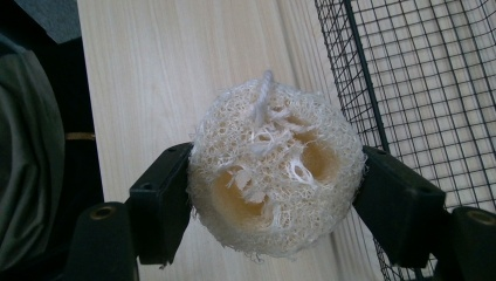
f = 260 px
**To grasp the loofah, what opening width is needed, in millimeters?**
For the loofah, the width is 57 millimeters.

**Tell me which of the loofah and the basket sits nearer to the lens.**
When the loofah and the basket are compared by distance to the camera, the closer is the loofah.

